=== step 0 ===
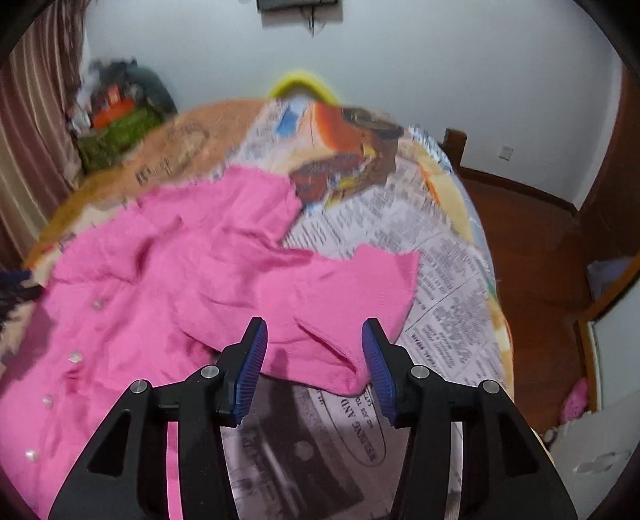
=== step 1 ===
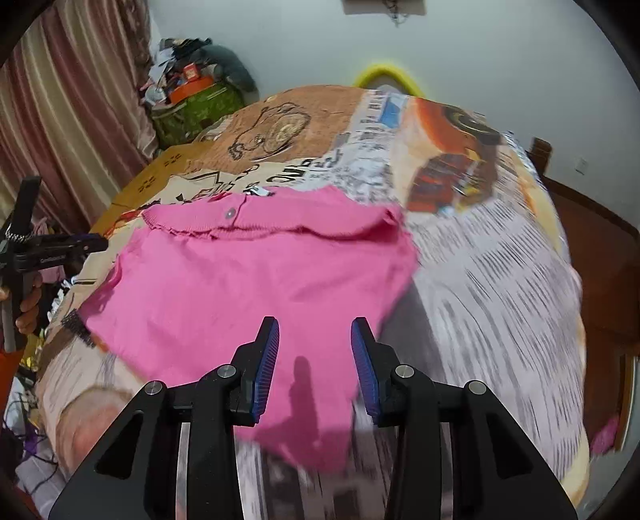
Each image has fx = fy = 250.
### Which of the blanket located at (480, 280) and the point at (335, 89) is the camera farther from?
The point at (335, 89) is the more distant one.

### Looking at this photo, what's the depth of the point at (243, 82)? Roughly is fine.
Its depth is about 49 inches.

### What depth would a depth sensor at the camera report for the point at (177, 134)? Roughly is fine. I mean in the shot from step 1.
I'd estimate 53 inches.

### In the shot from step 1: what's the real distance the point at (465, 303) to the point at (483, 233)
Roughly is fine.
approx 3 inches

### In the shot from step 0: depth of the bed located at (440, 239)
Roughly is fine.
I'd say 7 inches.

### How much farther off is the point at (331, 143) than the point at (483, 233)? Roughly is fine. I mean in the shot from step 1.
Roughly 9 inches farther from the camera.

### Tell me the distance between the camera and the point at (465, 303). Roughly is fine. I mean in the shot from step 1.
Approximately 6 inches.

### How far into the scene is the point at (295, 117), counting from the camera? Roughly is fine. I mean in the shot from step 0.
About 20 inches.

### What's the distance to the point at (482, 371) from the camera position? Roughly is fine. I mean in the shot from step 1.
Roughly 5 inches.

